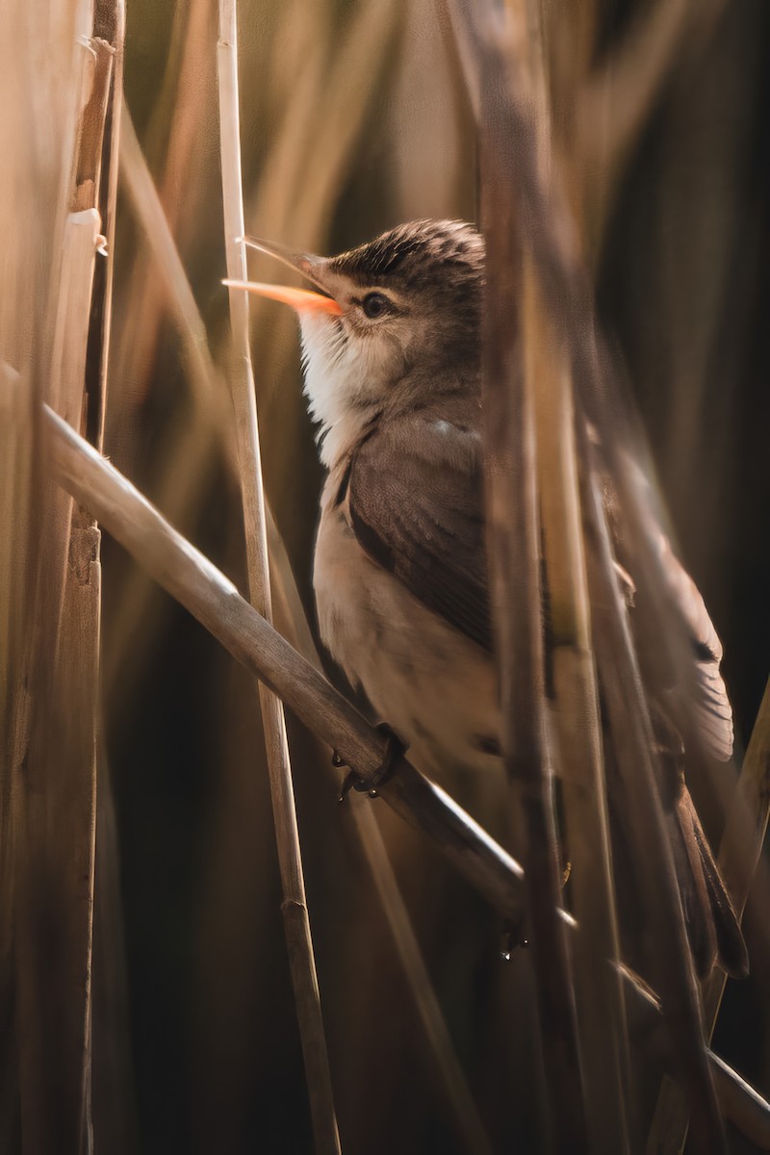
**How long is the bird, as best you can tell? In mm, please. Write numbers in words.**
one hundred eighteen millimetres

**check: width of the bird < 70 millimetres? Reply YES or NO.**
YES

